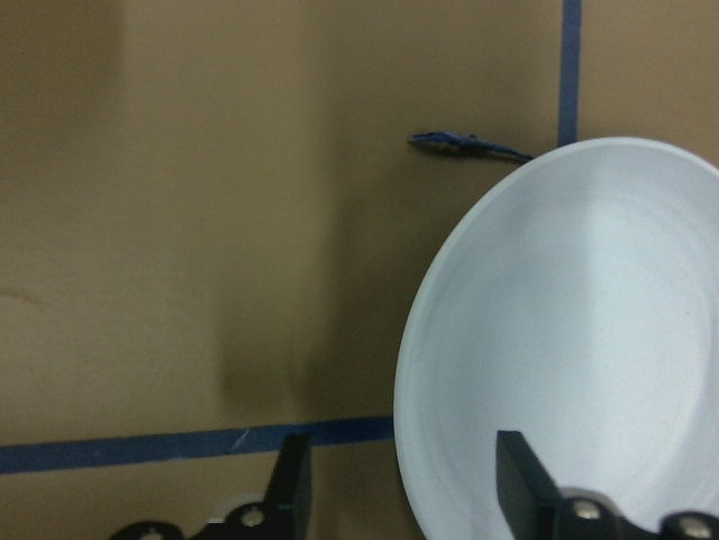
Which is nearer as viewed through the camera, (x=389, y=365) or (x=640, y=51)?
(x=389, y=365)

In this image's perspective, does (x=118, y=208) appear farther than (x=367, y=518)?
No

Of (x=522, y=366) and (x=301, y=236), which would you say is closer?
(x=301, y=236)

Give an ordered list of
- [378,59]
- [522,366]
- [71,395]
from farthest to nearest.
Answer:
1. [522,366]
2. [378,59]
3. [71,395]

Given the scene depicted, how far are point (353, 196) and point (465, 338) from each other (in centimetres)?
7.5

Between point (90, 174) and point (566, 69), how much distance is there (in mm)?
196

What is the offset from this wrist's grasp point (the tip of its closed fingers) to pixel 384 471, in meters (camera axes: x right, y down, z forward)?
(-0.003, 0.023, 0.049)

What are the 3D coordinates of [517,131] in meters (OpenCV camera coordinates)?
(0.066, -0.060, 0.221)

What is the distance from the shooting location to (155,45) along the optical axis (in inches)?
7.03

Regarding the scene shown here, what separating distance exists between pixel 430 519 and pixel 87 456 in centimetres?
12.2

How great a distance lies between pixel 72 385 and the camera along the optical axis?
177 millimetres

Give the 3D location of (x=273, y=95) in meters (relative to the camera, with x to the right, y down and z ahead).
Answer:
(-0.033, -0.065, 0.191)

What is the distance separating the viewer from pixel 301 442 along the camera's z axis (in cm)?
14.7

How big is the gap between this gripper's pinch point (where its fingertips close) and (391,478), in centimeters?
5.6

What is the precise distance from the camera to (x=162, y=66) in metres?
0.180

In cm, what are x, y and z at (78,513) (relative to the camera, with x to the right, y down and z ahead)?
(-9.8, 8.3, 17.9)

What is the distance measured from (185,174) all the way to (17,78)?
5.9cm

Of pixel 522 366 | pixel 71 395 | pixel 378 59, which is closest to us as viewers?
pixel 71 395

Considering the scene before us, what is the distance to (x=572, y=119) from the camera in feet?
0.749

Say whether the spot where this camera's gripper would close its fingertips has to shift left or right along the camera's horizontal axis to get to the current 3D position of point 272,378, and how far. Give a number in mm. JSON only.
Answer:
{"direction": "left", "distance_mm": 46}

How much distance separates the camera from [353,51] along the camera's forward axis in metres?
0.199

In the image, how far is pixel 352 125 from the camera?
0.200 metres

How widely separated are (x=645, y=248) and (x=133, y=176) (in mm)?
217

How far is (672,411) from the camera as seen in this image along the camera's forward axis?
0.248m

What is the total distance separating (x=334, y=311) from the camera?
0.201 meters

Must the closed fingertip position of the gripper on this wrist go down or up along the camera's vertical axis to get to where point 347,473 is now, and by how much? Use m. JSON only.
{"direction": "down", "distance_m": 0.022}

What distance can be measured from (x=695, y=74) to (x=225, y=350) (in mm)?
249
